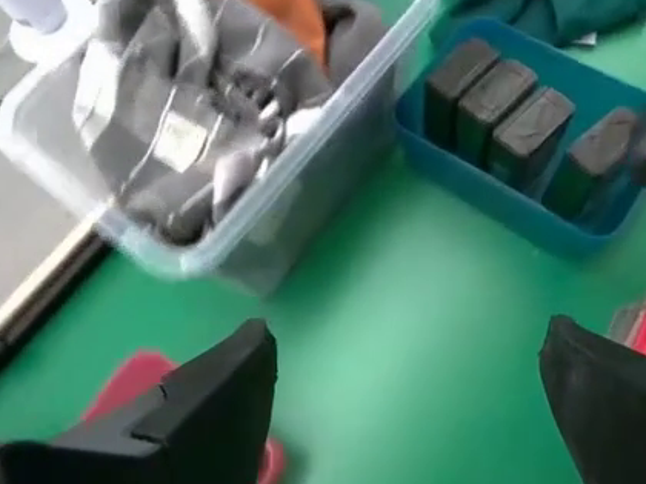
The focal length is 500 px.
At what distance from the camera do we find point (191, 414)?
65 mm

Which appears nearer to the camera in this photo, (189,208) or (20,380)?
(189,208)

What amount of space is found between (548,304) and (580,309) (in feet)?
0.079

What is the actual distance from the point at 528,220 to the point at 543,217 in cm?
1.9

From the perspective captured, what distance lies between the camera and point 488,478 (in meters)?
0.335

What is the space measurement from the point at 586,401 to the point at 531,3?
479mm

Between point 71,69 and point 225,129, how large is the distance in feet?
0.394

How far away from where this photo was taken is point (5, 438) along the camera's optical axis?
0.409 metres

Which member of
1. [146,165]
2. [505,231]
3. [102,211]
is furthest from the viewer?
[505,231]

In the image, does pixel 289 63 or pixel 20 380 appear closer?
pixel 289 63

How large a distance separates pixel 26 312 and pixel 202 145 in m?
0.238

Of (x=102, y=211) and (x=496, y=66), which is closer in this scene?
(x=102, y=211)

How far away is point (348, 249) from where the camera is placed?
0.418m

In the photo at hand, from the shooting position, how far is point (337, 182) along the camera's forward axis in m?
0.388

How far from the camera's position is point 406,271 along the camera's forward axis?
0.402 m

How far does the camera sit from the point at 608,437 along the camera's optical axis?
3.01 inches

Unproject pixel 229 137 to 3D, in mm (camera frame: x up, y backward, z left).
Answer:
(62, -302, 54)

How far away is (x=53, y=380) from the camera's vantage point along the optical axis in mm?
420

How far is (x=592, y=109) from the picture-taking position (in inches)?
15.47

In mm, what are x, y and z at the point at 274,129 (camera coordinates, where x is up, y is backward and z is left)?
(70, -316, 29)

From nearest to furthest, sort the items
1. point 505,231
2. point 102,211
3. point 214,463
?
point 214,463 → point 102,211 → point 505,231

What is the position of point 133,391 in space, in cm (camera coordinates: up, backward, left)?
(-10.4, -35.5, 13.2)

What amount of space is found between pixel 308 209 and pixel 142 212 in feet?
0.404
